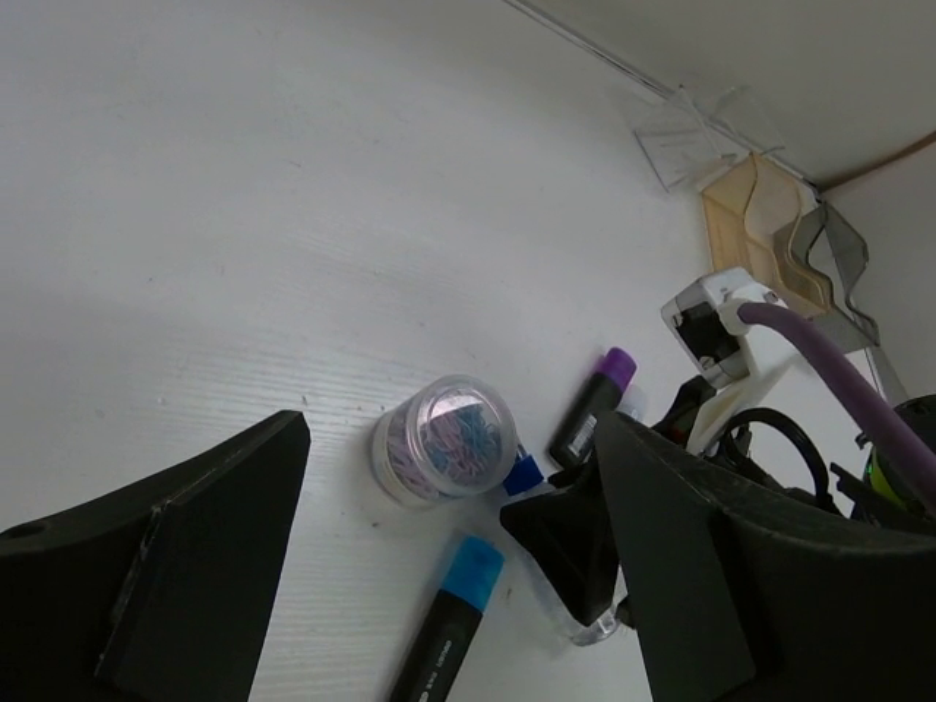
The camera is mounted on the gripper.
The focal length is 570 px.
- Hey, how wide's the blue cap near (473, 576)? [millimeters]
- It measures about 24 mm.
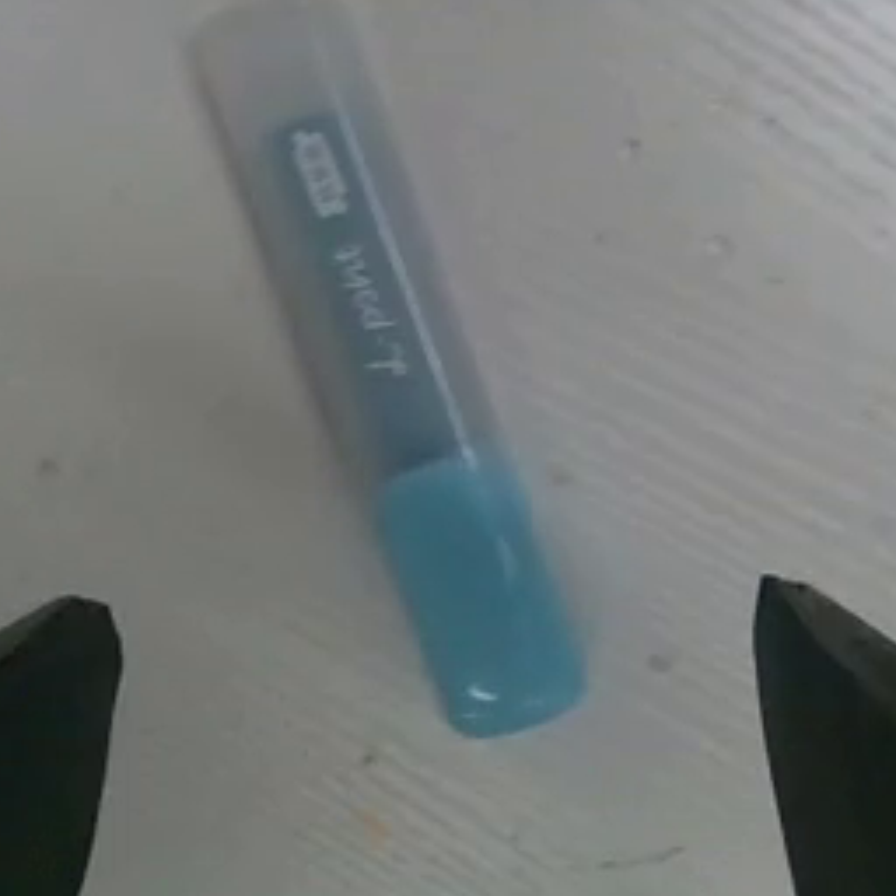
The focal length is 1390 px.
- Hey, how wide's the small blue-capped bottle? [millimeters]
- It measures about 24 mm.
